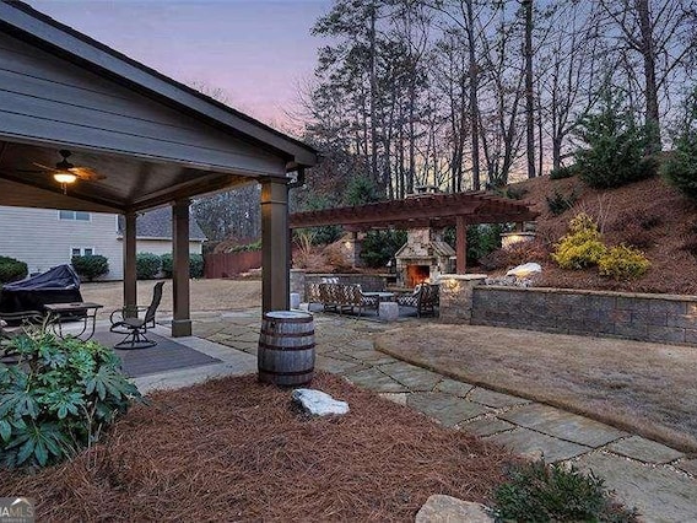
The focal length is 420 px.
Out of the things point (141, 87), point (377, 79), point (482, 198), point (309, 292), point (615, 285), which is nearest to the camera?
point (141, 87)

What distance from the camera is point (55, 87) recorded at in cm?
331

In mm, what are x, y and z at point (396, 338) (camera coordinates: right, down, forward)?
(770, 1220, 6695)

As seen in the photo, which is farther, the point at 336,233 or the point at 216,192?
the point at 336,233

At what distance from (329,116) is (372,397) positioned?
56.9 feet

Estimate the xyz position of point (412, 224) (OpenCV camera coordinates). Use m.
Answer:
(1.92, -1.12, 12.52)

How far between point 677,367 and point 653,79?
13.1 m

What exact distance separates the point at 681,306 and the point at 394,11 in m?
15.7

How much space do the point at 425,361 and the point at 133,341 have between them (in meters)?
4.21

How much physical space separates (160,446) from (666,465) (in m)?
3.29

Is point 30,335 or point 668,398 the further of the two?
point 668,398

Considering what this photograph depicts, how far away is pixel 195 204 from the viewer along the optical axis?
29513 millimetres

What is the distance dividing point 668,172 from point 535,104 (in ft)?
29.8

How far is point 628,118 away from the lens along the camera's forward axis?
452 inches

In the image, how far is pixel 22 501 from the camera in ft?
6.88

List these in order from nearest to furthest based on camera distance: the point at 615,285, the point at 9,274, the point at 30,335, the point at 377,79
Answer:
the point at 30,335 → the point at 615,285 → the point at 9,274 → the point at 377,79

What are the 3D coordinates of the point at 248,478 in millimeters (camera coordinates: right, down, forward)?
(-581, 1256, 2445)

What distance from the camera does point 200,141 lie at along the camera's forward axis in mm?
4157

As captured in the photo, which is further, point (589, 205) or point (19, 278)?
point (19, 278)

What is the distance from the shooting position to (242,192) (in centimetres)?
3086

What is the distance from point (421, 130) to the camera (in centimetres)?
1897

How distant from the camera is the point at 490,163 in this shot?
18.2 metres

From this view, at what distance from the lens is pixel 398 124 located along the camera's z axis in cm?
1875
